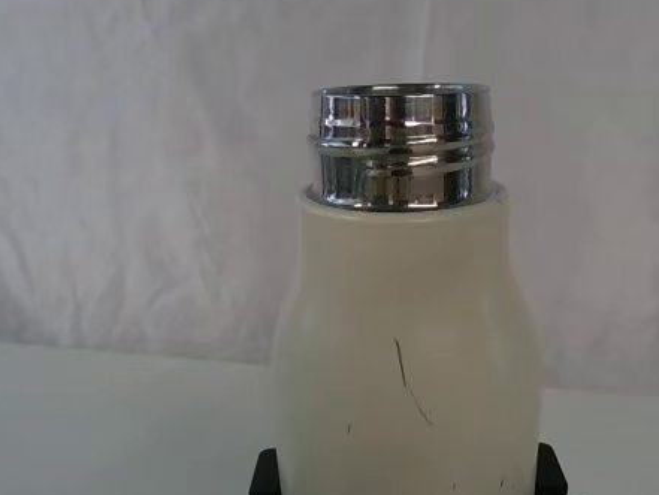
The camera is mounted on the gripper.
- Let me know the depth of the point at (15, 66).
- Roughly 53.8 cm.
- quick check: the point at (175, 293) or the point at (398, 232) closer to cam?
- The point at (398, 232), by the look of it.
- Give me the range from the camera to the point at (265, 103).
- Approximately 47.7 cm.
- Estimate the camera's range to the point at (78, 371).
- Somewhere near 49.3 cm.
- I'd like the distance from the camera to the point at (419, 222).
- Estimated at 11.7 cm.
- Camera distance of the point at (226, 75)?
- That's 48.1 cm.
